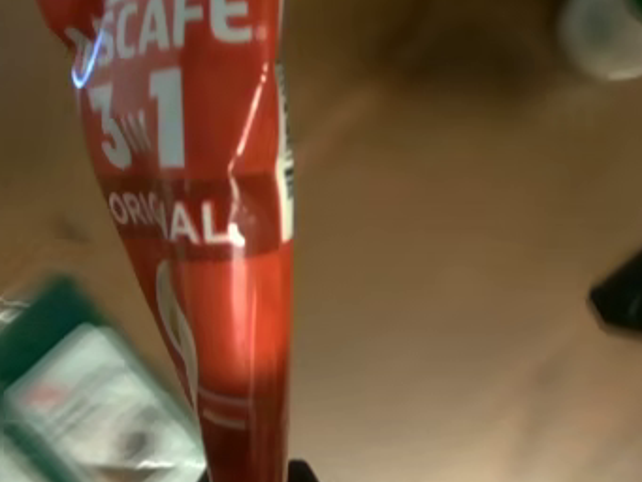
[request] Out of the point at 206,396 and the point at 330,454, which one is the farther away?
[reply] From the camera's viewpoint, the farther of the point at 206,396 and the point at 330,454 is the point at 330,454.
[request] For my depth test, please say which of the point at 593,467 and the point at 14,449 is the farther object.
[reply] Looking at the point at 593,467 and the point at 14,449, the one further back is the point at 593,467.
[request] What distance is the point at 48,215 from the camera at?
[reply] The camera sees the point at 48,215 at a depth of 337 mm.
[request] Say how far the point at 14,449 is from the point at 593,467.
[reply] The distance of the point at 14,449 from the point at 593,467 is about 337 mm.
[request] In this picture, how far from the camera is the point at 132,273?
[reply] The camera sees the point at 132,273 at a depth of 342 mm.
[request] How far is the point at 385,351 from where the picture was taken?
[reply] The distance between the lens and the point at 385,351 is 364 mm.
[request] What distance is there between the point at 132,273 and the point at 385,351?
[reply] Between the point at 132,273 and the point at 385,351, the distance is 154 mm.
